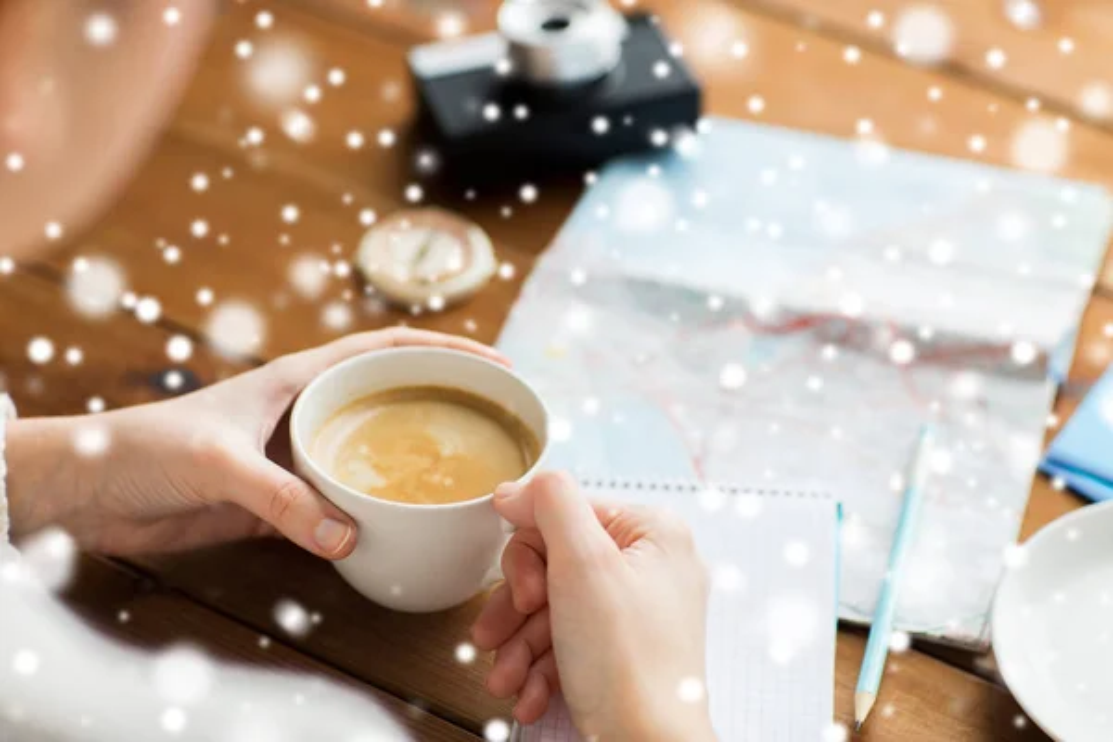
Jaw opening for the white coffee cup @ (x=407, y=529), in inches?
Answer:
Roughly 3.6 in.
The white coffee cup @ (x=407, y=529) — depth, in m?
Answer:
It's 0.667 m away.
